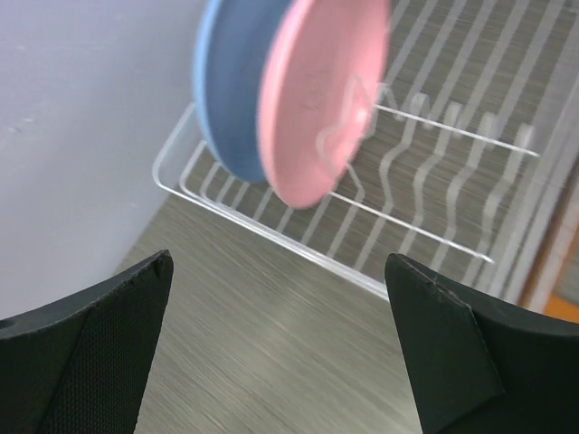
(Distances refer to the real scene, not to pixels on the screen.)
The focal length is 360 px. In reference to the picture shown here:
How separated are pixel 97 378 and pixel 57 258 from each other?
0.357 metres

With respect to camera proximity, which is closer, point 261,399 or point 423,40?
point 261,399

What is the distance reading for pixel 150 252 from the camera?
1.382 feet

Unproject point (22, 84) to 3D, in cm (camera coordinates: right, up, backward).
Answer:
(-21.5, 10.8, -28.2)

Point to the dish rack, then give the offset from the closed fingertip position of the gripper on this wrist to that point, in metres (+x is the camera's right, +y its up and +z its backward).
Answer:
(271, 233), offset (-0.017, 0.002, -0.238)

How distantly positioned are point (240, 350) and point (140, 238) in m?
0.185

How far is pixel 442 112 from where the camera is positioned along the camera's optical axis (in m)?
0.376

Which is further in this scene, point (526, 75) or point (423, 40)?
point (423, 40)

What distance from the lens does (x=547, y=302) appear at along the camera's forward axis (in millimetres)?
287

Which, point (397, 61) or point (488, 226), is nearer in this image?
point (488, 226)

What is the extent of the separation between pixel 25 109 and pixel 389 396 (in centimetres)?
39.7

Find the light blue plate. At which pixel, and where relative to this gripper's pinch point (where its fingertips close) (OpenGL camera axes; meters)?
(226, 90), offset (-0.043, 0.111, -0.108)

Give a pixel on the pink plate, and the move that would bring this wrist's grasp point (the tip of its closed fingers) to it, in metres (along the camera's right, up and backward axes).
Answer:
(317, 99), offset (0.025, 0.113, -0.134)

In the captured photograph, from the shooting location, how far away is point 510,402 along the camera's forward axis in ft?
0.234

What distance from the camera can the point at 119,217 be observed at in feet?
1.390

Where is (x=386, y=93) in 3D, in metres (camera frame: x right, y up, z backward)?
(0.109, 0.141, -0.399)

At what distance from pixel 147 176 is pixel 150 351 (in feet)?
1.117

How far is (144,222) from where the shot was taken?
1.439 feet

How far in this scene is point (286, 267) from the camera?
0.374 meters

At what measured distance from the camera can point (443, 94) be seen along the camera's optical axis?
382mm
